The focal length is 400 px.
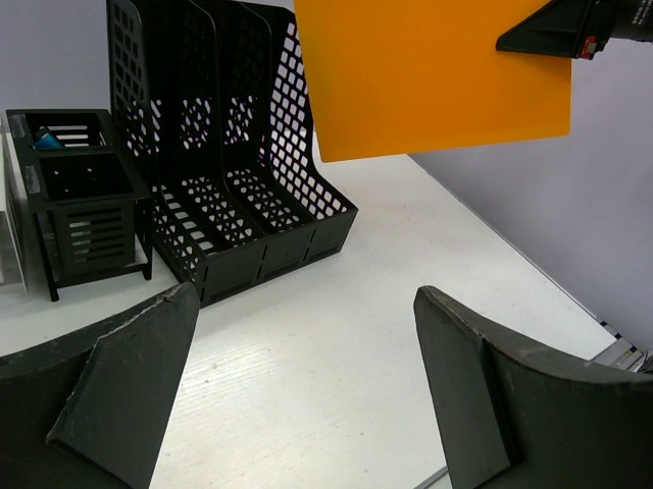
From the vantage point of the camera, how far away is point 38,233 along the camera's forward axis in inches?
14.67

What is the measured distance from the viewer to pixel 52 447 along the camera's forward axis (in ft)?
0.23

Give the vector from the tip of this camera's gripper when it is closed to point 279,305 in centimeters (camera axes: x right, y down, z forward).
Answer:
(-4.7, 5.8, 37.8)

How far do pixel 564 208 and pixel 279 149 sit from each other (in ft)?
1.87

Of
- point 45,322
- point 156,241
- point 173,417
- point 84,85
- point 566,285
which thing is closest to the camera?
point 173,417

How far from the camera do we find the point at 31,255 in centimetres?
46.9

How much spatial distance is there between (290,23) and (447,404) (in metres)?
0.60

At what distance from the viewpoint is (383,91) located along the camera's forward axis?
19.47 inches

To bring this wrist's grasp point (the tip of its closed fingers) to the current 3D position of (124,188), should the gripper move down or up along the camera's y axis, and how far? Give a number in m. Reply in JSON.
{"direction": "up", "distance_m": 0.082}

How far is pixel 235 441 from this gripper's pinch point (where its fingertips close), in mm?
303

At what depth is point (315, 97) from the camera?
1.755ft

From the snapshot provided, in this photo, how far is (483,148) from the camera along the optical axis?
35.48 inches

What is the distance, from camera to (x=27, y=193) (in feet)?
1.21

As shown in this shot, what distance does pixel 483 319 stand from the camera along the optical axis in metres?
0.11

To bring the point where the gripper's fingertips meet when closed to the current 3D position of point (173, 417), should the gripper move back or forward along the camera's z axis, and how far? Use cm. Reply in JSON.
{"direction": "forward", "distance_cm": 23.8}

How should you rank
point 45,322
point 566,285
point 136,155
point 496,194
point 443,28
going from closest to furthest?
1. point 45,322
2. point 443,28
3. point 136,155
4. point 566,285
5. point 496,194

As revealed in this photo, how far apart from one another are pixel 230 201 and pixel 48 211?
0.30m

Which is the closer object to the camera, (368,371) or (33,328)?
(33,328)

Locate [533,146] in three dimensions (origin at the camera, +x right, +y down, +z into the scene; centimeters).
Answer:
(43.8, -20.9, 81.2)

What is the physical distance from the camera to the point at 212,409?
0.40 metres

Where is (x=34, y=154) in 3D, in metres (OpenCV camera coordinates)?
(-0.293, -0.097, 0.408)

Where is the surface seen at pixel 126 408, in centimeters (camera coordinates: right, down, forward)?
(-4.7, 3.9, 9.7)

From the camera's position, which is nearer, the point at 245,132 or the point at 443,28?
the point at 443,28

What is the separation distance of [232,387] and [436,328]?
35.2 cm

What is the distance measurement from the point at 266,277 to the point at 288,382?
149 millimetres

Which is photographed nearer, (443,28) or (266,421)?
(266,421)

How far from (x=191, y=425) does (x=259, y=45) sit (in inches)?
19.76
